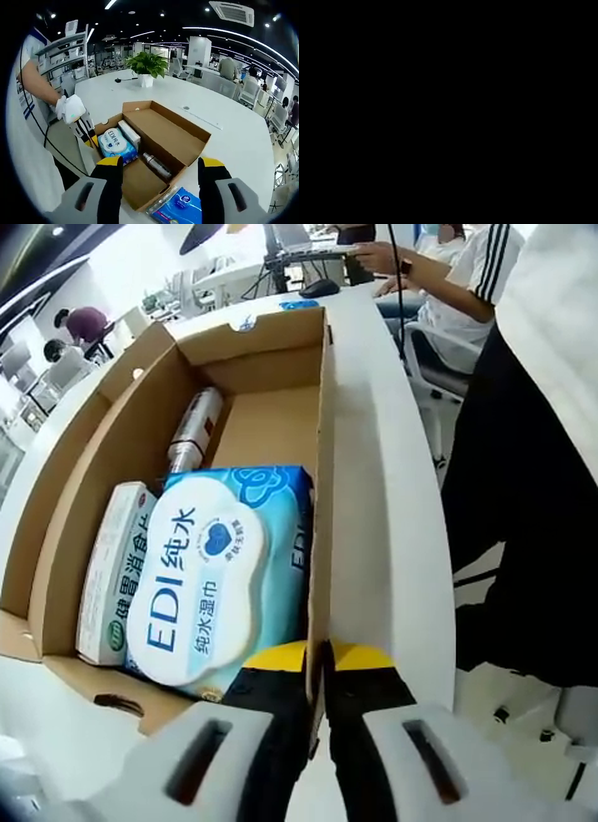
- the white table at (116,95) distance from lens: 72 centimeters
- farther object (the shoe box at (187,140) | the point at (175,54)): the point at (175,54)
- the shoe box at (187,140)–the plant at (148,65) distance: 67 centimeters
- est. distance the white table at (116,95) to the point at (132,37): 691 centimeters
